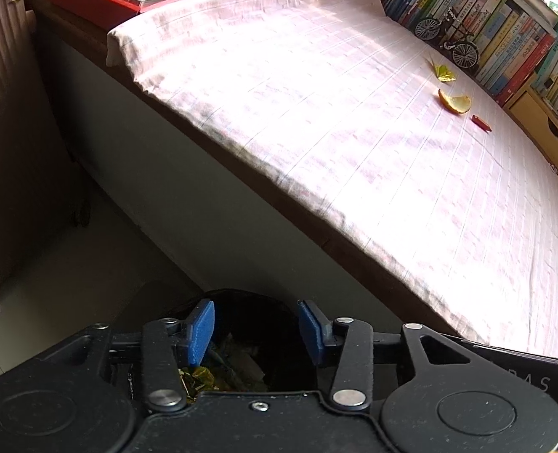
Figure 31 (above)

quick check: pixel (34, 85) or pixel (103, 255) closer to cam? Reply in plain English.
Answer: That would be pixel (34, 85).
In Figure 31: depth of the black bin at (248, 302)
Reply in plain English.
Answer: The depth is 0.491 metres.
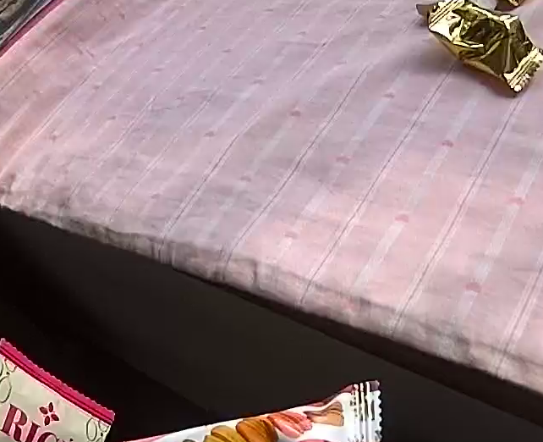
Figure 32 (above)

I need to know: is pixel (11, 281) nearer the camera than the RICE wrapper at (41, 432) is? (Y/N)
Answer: N
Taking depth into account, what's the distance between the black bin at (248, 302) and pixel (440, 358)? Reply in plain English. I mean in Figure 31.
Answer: Straight line: 0.427 metres.
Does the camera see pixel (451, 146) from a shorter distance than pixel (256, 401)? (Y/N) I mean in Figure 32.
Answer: Y
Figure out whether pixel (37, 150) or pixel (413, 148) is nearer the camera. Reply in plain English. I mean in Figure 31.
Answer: The closer one is pixel (413, 148).
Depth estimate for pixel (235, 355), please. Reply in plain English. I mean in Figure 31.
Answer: I'd say 0.571 metres.
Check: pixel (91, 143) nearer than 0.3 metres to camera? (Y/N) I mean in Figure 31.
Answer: N
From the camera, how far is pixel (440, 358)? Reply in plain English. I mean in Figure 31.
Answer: Somewhere near 0.083 metres.
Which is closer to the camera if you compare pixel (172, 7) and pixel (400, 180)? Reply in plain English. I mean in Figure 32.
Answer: Looks like pixel (400, 180).
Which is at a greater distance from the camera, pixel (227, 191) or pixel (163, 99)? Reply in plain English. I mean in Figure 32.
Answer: Pixel (163, 99) is further away.
